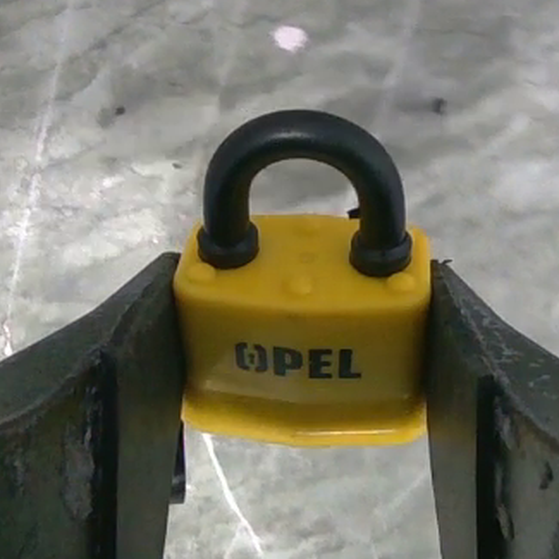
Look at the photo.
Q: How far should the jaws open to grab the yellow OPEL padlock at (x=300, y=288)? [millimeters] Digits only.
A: 43
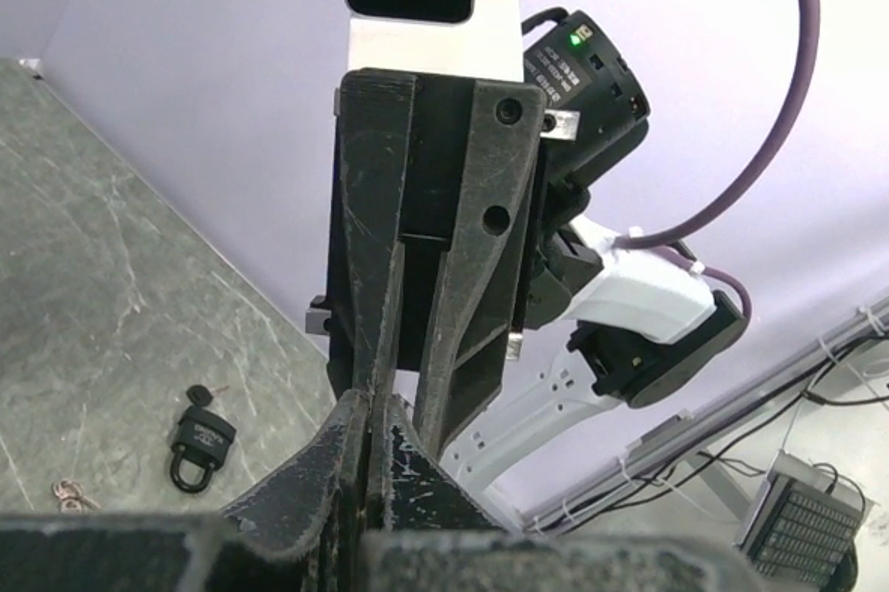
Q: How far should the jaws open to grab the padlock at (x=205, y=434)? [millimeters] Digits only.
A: 54
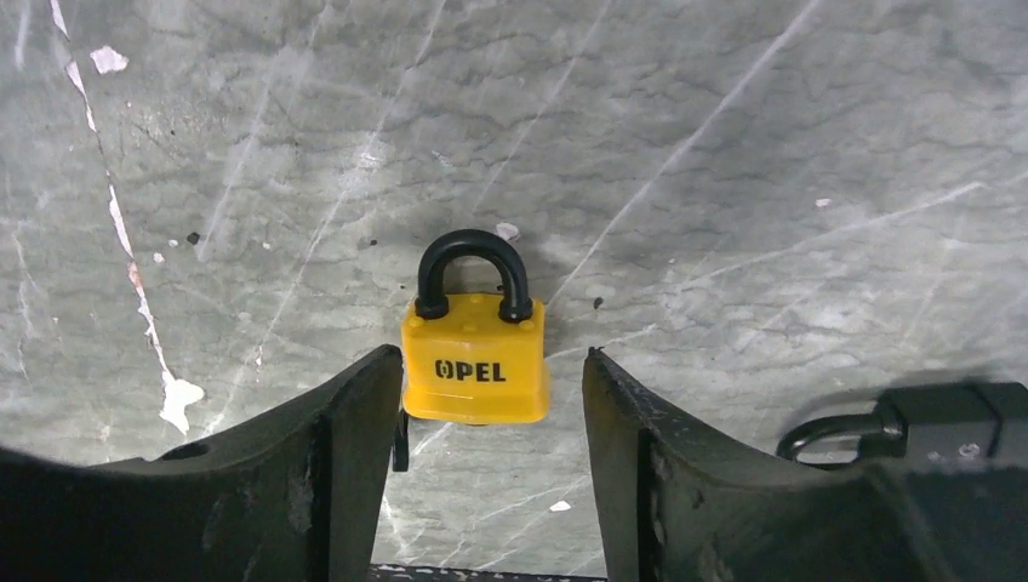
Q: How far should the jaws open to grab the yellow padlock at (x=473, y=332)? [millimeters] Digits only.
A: 44
